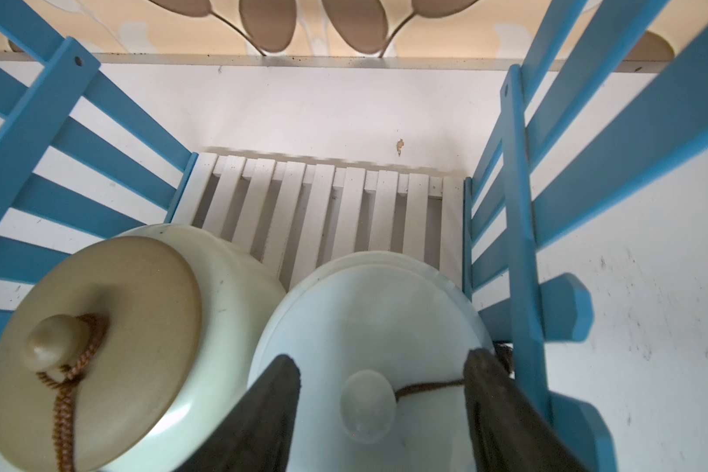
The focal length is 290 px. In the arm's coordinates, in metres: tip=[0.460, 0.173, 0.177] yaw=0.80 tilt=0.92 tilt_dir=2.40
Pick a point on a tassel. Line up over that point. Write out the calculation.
Tassel: pixel (64, 420)
Where the gripper would land: (380, 369)
Error right in the picture ≈ -0.130 m
Error up in the picture ≈ -0.018 m
Picture right, in the arm's axes = (cos(yaw), sin(yaw)) = (cos(0.80), sin(0.80)) = (0.697, 0.717)
Picture up, in the arm's axes = (-sin(yaw), cos(yaw)) = (-0.717, 0.697)
Move = error right × picture right + error up × picture up = -0.130 × (0.697, 0.717) + (-0.018) × (-0.717, 0.697) = (-0.078, -0.106) m
Target = tip + move = (0.460, 0.173) + (-0.078, -0.106) = (0.382, 0.067) m
Length of the move = √((-0.078)² + (-0.106)²) = 0.132 m
Lined up already (within 0.02 m)? 0.132 ≥ 0.02, so no
